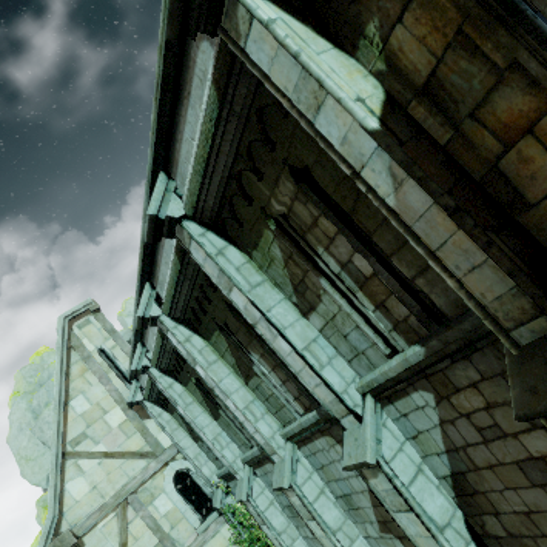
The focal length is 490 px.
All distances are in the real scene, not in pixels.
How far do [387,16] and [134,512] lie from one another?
1623 centimetres

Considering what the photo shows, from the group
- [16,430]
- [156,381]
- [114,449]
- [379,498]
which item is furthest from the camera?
[16,430]

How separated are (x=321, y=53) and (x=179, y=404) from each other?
434 inches

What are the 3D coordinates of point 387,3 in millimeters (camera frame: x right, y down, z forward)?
(885, -2050, 3848)

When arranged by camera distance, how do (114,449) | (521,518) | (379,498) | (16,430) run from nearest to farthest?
(521,518)
(379,498)
(114,449)
(16,430)

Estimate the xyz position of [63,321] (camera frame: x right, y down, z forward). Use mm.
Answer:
(-7300, 1739, 17835)

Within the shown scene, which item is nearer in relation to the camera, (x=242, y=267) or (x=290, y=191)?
(x=290, y=191)

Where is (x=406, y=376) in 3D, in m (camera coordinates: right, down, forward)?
(1.64, 1.28, 5.88)

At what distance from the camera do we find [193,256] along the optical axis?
7.65 meters

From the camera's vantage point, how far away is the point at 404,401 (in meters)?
6.24

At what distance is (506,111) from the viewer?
141 inches

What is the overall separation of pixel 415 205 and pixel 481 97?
0.93m

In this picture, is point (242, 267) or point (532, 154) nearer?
point (532, 154)

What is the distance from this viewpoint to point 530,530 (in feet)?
17.8

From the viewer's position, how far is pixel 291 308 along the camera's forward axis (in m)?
7.12

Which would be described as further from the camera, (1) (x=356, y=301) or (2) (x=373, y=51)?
(1) (x=356, y=301)

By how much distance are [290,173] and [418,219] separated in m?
1.97

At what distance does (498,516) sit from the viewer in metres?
5.79

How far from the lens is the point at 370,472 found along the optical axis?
6649 millimetres

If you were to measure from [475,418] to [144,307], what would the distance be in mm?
7078

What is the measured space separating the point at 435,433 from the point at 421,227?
3194 millimetres

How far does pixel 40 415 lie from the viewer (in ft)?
103

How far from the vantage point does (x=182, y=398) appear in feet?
44.1
